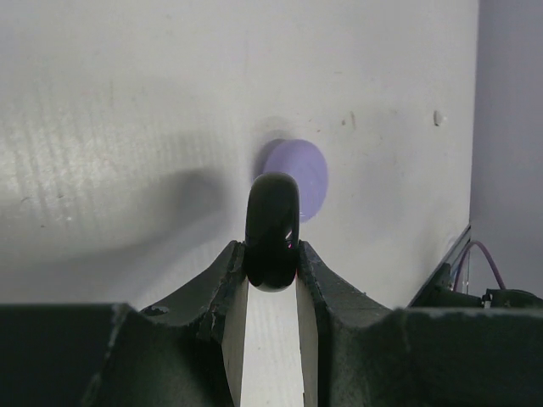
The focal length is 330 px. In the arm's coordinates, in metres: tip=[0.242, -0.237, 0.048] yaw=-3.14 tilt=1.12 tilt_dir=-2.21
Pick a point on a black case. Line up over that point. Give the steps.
Black case: pixel (271, 222)
Going straight down, the gripper lands at: (222, 239)
Offset right in the picture: about -0.022 m, ignoring height (the point only appears right of the landing spot because of the viewpoint)
Offset up in the picture: about 0.015 m
Picture right, in the arm's axes = (cos(yaw), sin(yaw)) = (cos(-3.14), sin(-3.14)) = (-1.000, -0.002)
Picture up, in the arm's axes = (-sin(yaw), cos(yaw)) = (0.002, -1.000)
Move = offset right * picture right + offset up * picture up = -0.022 * (-1.000, -0.002) + 0.015 * (0.002, -1.000) = (0.022, -0.015) m
Goal = tip + move = (0.242, -0.237) + (0.022, -0.015) = (0.264, -0.252) m
Distance to move = sqrt(0.022^2 + (-0.015)^2) = 0.027 m
Lined up to begin with (within 0.02 m)? 0.027 >= 0.02, so no
